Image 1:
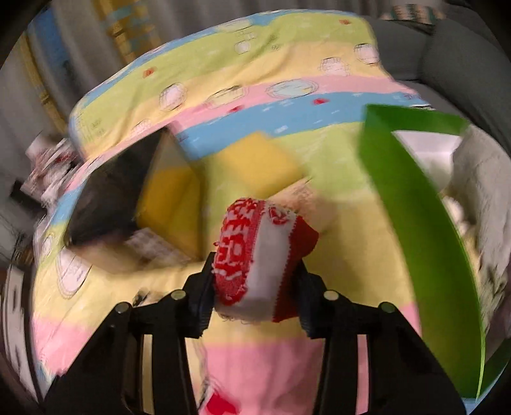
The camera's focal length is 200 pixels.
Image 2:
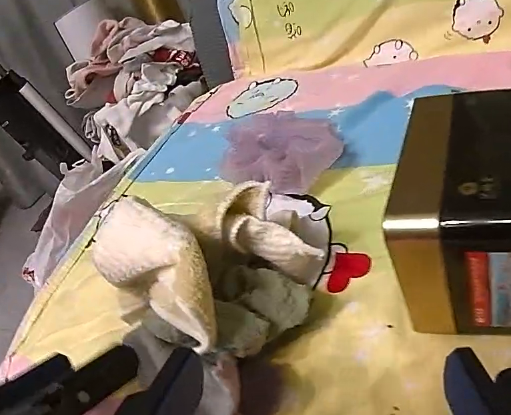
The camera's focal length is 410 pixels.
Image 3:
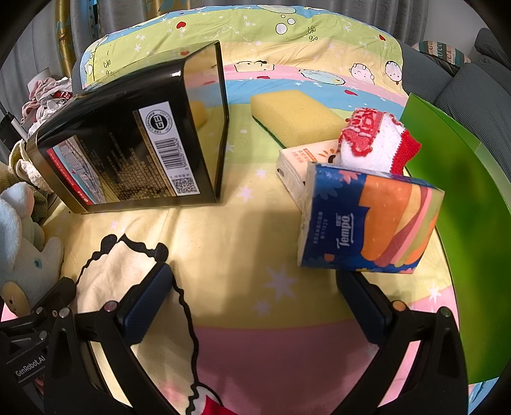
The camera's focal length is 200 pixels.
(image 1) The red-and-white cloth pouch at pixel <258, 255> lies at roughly 93 mm from the camera.
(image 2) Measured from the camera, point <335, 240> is 302 mm away.
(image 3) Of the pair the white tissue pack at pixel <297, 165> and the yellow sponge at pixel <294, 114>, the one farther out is the yellow sponge.
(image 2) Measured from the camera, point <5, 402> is 178 mm away.
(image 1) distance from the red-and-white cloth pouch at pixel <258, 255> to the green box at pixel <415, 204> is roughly 119 mm
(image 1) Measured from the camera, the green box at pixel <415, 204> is 110 mm away.
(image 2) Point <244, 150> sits 369 mm from the camera.
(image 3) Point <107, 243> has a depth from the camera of 115 mm.
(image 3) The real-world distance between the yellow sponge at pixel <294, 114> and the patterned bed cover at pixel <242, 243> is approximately 121 mm.
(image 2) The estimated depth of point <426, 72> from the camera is 429 mm.
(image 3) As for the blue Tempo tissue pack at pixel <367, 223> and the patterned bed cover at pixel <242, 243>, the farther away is the patterned bed cover.
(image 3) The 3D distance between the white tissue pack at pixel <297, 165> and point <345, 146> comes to 35 mm.
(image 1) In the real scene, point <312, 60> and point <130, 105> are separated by 505 mm, point to point.
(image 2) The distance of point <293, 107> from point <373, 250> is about 255 mm.
